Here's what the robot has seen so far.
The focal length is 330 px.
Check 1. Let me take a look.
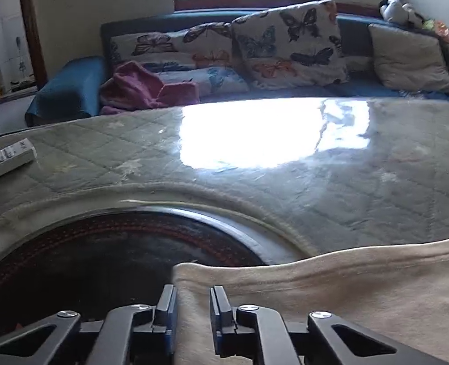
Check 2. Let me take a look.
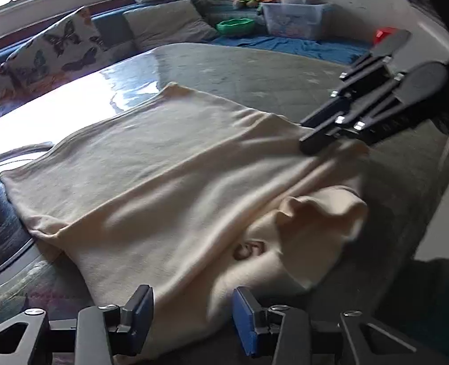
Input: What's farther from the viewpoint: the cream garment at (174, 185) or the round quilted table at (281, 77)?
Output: the round quilted table
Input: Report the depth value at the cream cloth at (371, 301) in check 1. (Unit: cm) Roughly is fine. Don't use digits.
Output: seventeen centimetres
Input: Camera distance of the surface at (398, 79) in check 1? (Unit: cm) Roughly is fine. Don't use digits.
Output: one hundred seventy-two centimetres
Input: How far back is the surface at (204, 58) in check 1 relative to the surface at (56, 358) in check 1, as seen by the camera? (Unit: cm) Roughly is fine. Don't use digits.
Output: one hundred fifty-one centimetres
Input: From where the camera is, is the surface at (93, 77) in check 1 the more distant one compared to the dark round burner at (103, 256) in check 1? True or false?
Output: true
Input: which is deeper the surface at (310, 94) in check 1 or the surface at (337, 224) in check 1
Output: the surface at (310, 94) in check 1
